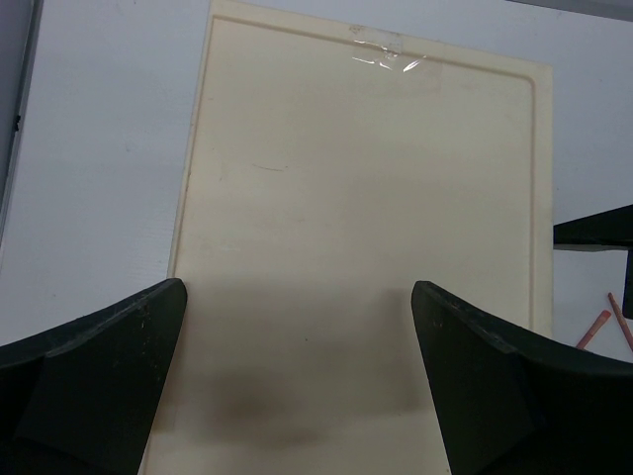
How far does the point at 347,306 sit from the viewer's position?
0.164 metres

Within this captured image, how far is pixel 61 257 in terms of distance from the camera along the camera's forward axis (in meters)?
0.366

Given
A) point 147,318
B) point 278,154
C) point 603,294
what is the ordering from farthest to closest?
point 603,294, point 278,154, point 147,318

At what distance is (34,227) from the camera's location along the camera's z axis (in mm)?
366

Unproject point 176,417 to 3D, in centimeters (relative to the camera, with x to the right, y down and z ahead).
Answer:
(-5.2, 6.7, 14.8)

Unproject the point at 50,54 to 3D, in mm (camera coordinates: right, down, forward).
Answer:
(-267, -193, 390)

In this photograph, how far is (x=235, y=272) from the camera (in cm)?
16.0

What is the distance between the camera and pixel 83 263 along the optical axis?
0.368m

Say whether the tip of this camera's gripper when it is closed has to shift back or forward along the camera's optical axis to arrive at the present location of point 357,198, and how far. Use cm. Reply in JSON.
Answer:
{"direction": "forward", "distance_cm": 2.3}

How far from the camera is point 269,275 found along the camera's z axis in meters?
0.162

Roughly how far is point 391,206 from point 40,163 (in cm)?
36.8

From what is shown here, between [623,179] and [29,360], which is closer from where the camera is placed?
[29,360]

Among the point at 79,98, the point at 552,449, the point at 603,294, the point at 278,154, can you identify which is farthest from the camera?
the point at 603,294

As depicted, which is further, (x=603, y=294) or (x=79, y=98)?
(x=603, y=294)

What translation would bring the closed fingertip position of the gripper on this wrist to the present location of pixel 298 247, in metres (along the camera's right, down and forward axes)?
(0.000, -0.015, 0.016)

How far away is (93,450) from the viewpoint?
3.46 inches

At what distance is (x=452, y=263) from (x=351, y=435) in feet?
0.279

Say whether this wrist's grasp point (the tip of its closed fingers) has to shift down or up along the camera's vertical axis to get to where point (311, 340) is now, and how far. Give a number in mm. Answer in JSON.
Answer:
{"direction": "down", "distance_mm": 23}

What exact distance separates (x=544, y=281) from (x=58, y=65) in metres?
0.468

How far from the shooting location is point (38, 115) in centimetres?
38.1

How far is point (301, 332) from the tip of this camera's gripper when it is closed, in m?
0.022

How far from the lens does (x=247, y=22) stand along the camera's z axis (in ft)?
0.576

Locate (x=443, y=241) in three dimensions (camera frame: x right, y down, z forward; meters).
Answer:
(0.060, -0.001, 0.174)

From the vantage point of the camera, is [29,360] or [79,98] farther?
[79,98]

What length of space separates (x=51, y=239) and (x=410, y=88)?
0.356 meters

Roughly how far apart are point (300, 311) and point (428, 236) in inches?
2.63

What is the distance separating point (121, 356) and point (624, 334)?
1.761 feet
